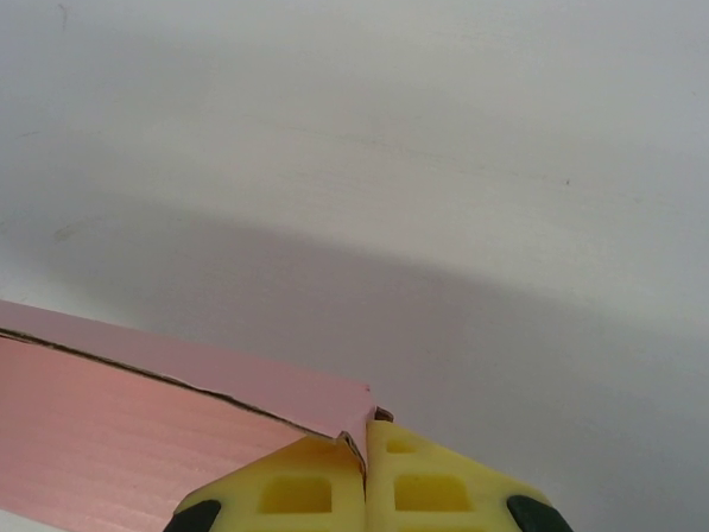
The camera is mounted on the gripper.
The picture puts the spot at (x=549, y=311) at a depth of 8.2 in.
Measured from the camera, the spot at (x=261, y=520) is 2.4 in away.
The actual distance between the spot at (x=549, y=144) and the spot at (x=616, y=473) is close to 6.4 in.
The spot at (x=706, y=259) and the spot at (x=620, y=472) sit about 4.1 in from each other.
The range from the camera to the spot at (x=344, y=96) is 11.2 in.
Between the spot at (x=620, y=472) and the spot at (x=706, y=259), the one lying at greater depth is the spot at (x=706, y=259).
In the real scene, the spot at (x=261, y=520) and the spot at (x=549, y=311) are separated by 7.0 in, point to point.
